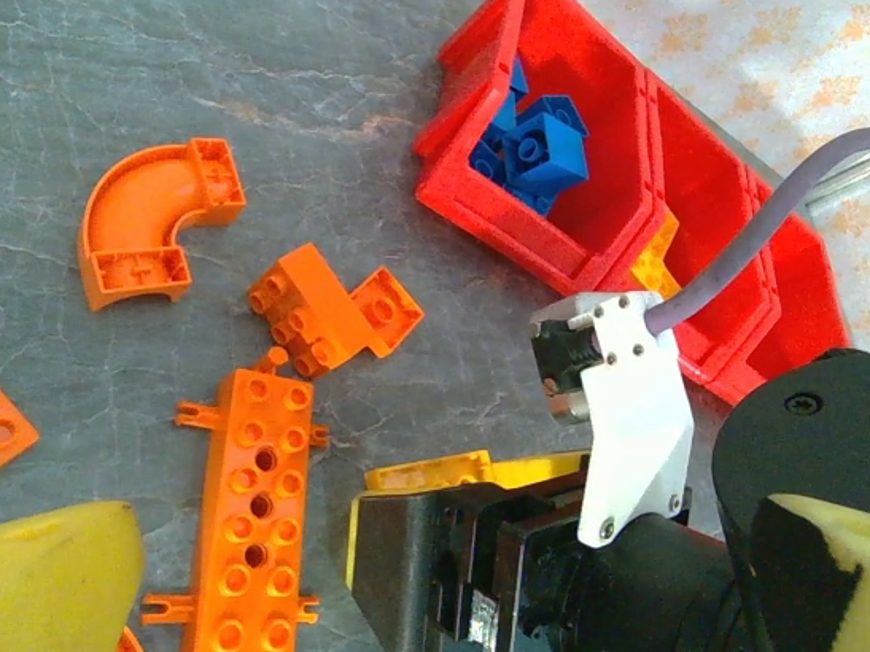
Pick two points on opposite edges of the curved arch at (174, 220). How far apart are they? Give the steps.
Actual size ≈ 6.4 cm
Edges: (79, 240), (243, 207)
Size in pixels = √((243 - 79)² + (240 - 207)²) = 167 px
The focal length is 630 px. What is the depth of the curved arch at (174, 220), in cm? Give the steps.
Distance = focal length × actual size / size in pixels = 630 × 6.4 / 167 = 24.1 cm
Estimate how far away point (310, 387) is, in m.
0.243
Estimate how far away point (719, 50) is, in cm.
67.4
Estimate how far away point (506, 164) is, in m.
0.364
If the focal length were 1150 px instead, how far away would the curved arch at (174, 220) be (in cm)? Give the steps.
Distance = focal length × actual size / size in pixels = 1150 × 6.4 / 167 = 44.1 cm
